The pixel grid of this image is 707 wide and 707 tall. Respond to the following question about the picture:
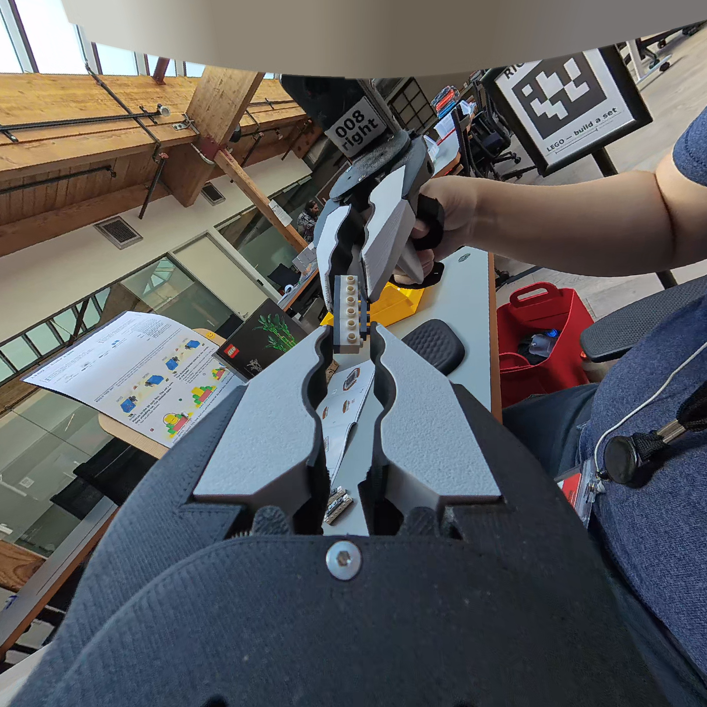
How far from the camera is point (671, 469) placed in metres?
0.172

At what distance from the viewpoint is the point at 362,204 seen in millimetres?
228

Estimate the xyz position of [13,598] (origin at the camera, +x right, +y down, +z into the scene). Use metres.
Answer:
(-1.767, 1.277, 1.543)

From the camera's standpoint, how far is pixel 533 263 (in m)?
0.339

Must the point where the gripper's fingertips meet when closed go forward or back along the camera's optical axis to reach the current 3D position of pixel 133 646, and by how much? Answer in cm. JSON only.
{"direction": "back", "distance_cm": 11.1}

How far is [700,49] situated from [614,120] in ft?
11.448

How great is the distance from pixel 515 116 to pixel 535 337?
820mm

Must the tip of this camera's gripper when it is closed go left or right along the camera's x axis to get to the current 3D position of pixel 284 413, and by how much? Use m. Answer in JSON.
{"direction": "left", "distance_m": 0.019}

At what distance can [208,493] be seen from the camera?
6.4 centimetres

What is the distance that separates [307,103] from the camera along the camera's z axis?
206 mm

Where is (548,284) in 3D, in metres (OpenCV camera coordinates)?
(0.771, -0.273, 1.173)

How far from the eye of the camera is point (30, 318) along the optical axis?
10.880 ft

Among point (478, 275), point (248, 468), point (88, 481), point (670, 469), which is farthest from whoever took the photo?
point (88, 481)

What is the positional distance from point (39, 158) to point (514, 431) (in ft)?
14.495

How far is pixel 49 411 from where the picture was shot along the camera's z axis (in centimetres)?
320.5

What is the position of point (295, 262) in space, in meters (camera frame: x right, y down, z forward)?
(-0.747, -1.173, 3.819)

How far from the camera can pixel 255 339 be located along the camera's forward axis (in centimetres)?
71.4

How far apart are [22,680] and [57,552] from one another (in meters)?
1.987

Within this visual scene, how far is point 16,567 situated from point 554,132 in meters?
3.422

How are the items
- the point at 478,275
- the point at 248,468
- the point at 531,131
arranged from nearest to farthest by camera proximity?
the point at 248,468
the point at 478,275
the point at 531,131

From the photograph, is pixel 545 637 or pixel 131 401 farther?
pixel 131 401

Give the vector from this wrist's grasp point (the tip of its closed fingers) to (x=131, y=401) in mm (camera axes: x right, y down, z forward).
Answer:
(-496, 121, 510)

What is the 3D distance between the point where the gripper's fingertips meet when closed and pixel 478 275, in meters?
0.599

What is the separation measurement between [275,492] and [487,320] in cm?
52.6

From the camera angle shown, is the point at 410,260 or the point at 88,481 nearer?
the point at 410,260

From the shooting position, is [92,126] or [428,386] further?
[92,126]

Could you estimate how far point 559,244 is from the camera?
0.311 meters
